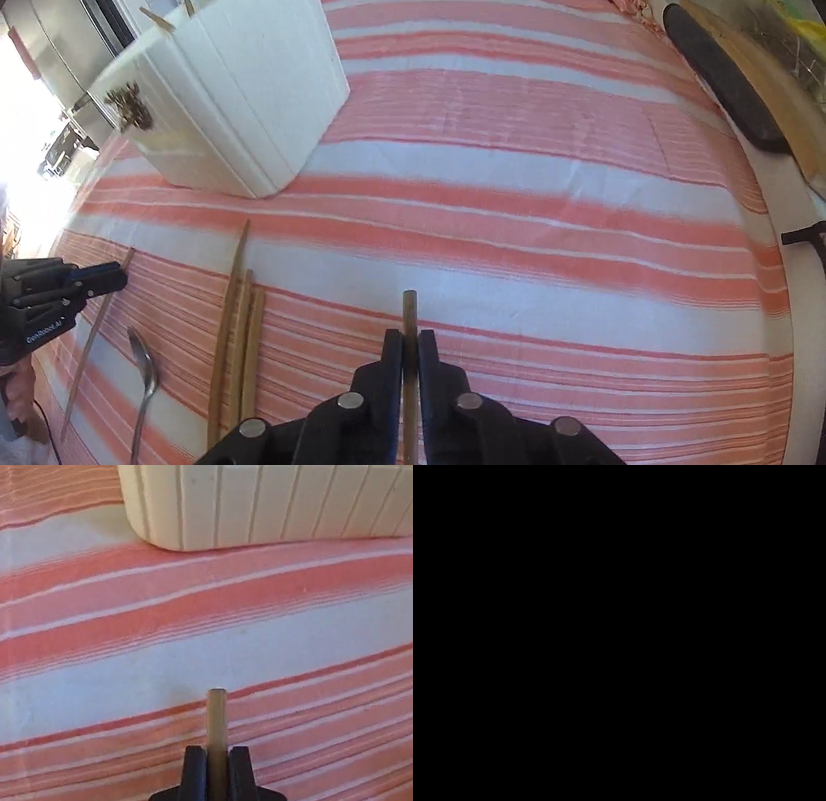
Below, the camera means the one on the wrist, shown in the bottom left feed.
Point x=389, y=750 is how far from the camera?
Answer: 129 millimetres
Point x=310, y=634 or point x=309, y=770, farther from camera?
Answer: point x=310, y=634
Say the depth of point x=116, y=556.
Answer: 166 millimetres
